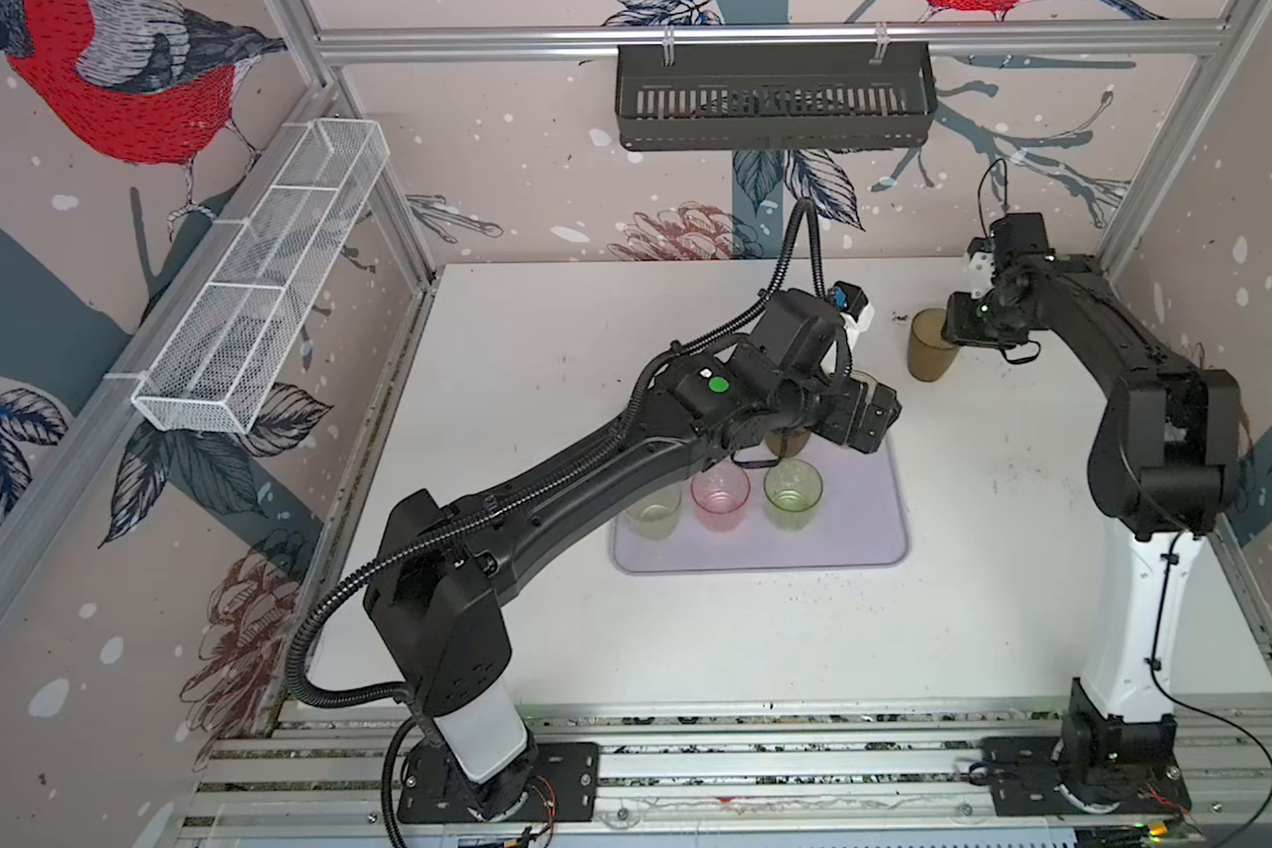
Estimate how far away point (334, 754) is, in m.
0.775
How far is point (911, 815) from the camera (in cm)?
72.8
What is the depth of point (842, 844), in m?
0.714
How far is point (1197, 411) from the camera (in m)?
0.605
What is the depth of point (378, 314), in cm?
116.6
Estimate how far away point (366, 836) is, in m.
0.720
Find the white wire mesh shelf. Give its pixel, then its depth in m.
(223, 353), 0.724 m
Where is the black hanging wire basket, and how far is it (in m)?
(879, 96), 0.952 m
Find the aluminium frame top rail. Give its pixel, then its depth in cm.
(337, 42), 93.5 cm
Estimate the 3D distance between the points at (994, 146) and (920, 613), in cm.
69.2
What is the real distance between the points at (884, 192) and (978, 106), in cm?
19.4
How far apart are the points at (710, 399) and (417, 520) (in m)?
0.217
